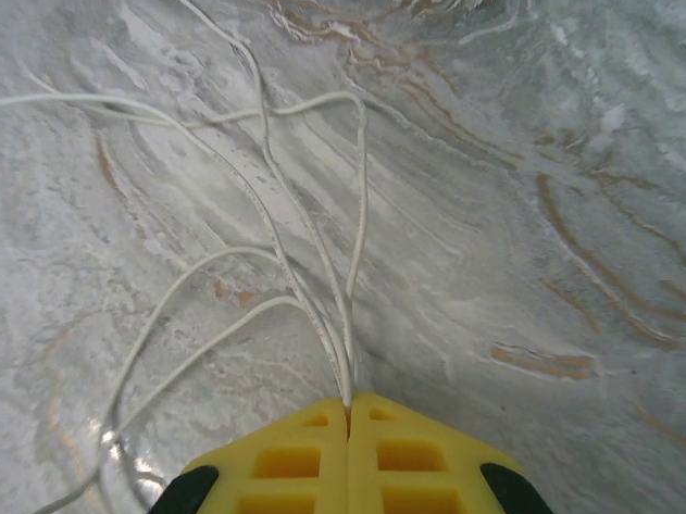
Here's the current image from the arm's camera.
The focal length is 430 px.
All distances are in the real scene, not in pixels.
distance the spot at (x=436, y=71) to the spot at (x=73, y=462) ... 5.8 inches.
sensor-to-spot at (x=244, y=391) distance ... 4.2 inches.
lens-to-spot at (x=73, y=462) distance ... 4.2 inches.
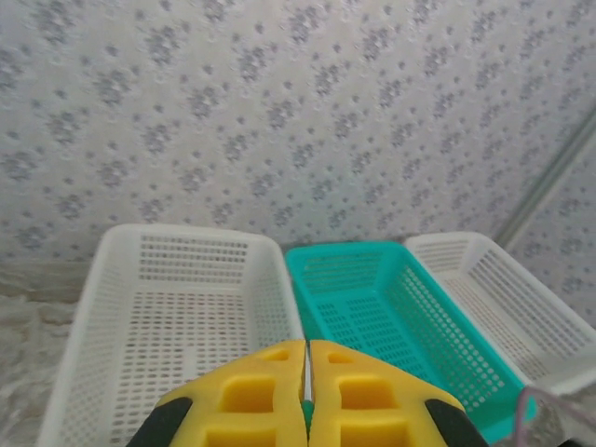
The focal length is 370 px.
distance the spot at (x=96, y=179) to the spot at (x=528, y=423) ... 30.8 inches.
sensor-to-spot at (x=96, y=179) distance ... 21.2 inches.
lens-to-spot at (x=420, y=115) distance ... 25.2 inches.
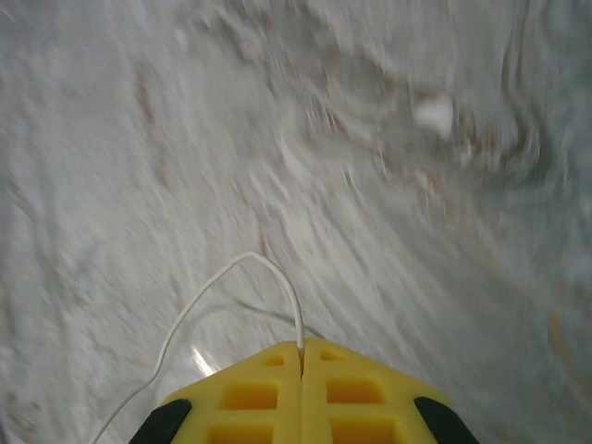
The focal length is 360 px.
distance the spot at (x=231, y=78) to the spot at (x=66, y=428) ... 9.0 inches.
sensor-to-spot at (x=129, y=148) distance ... 9.9 inches.
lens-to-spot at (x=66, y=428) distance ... 7.6 inches.
